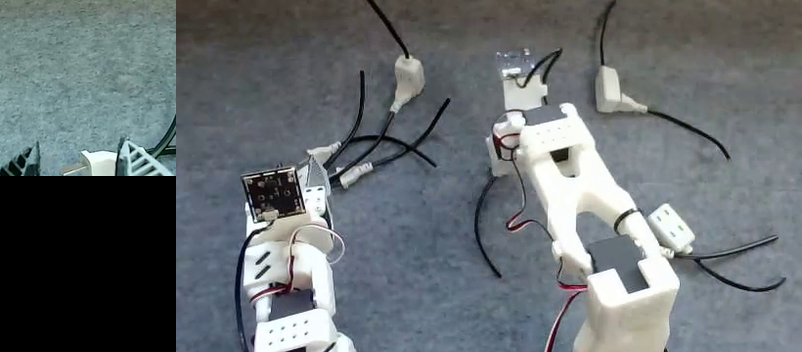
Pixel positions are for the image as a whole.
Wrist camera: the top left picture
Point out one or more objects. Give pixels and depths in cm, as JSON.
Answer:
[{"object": "loose plug", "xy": [93, 167], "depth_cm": 19.1}]

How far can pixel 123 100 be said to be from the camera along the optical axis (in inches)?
10.01

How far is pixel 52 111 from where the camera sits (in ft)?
0.822

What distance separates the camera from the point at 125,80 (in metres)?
0.270

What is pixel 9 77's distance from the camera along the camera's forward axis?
11.05 inches

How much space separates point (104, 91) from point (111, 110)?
1.9 centimetres

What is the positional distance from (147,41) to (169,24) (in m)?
0.030

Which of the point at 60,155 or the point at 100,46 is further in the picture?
the point at 100,46

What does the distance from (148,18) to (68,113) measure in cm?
13.1

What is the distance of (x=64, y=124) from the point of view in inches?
9.46

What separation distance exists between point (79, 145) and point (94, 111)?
3.1 centimetres

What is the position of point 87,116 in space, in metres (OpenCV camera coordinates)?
(-0.001, 0.020, 0.245)

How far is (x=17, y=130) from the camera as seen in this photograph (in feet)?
0.784

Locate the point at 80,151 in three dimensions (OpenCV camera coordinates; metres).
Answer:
(-0.004, 0.039, 0.223)

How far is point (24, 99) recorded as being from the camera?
261mm

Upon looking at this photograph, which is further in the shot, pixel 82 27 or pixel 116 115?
pixel 82 27

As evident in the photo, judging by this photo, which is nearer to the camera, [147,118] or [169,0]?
[147,118]

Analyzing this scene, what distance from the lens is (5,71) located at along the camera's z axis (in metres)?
0.286
